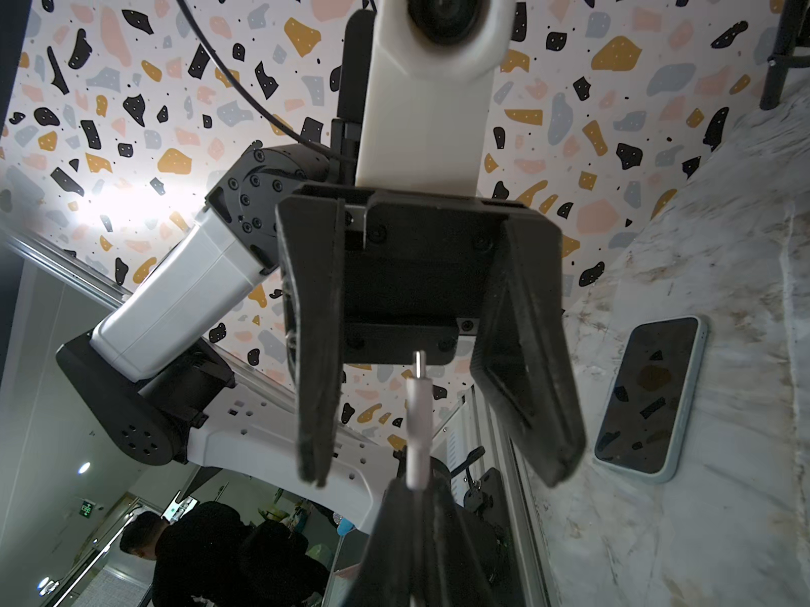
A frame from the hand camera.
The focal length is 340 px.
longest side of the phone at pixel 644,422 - 5.9 inches
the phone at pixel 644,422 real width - 2.8 inches
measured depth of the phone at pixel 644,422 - 11.9 inches
